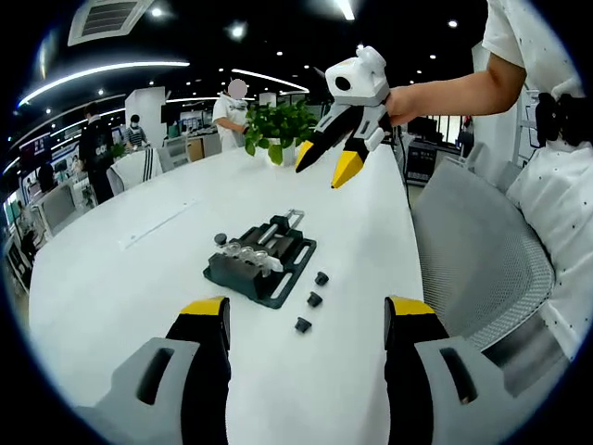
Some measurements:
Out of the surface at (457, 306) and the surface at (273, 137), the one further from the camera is the surface at (273, 137).
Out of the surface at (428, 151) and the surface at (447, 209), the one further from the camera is the surface at (428, 151).
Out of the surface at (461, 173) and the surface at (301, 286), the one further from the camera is the surface at (461, 173).
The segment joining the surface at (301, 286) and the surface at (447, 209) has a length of 31.8 cm.
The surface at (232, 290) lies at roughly 25.1 cm from the camera.
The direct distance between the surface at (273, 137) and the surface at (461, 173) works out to 69.7 cm.
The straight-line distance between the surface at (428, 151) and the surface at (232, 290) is 313.6 cm.
